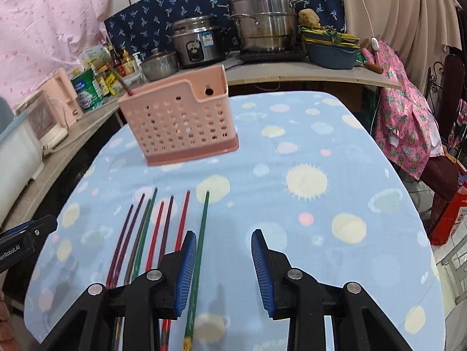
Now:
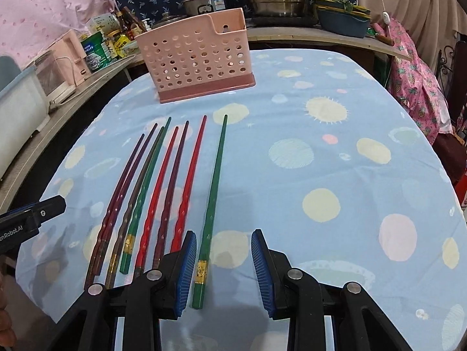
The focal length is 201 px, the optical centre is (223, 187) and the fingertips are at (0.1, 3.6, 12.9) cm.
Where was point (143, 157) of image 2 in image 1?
[133, 234]
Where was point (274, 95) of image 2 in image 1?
[256, 165]
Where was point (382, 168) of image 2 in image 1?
[355, 247]
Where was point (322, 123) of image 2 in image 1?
[300, 200]
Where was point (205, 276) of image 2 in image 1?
[190, 348]
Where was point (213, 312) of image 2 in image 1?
out of view
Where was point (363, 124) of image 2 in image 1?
[343, 195]
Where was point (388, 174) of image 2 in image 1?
[360, 253]
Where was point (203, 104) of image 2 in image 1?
[187, 174]
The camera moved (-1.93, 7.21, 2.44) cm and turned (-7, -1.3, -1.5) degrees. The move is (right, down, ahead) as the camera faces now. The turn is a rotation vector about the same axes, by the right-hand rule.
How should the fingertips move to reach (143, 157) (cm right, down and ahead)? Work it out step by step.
Same point in image 1: (133, 234)
Lens distortion: too large to triangulate
Estimated depth ≈ 25.9 cm
Right of the camera ≈ -11.0 cm
Down from the camera ≈ -4.1 cm
Offset = (right, down, depth) − fingertips = (-11.0, -4.1, 25.9) − (0.1, 3.6, 12.9) = (-11.1, -7.7, 13.0) cm
Would closing now pinch that exact spot? no
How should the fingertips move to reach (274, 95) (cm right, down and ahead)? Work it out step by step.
Same point in image 1: (256, 165)
Lens distortion: too large to triangulate
Estimated depth ≈ 29.0 cm
Right of the camera ≈ 8.1 cm
Down from the camera ≈ -14.8 cm
Offset = (right, down, depth) − fingertips = (8.1, -14.8, 29.0) − (0.1, 3.6, 12.9) = (8.0, -18.4, 16.1) cm
Would closing now pinch that exact spot? no
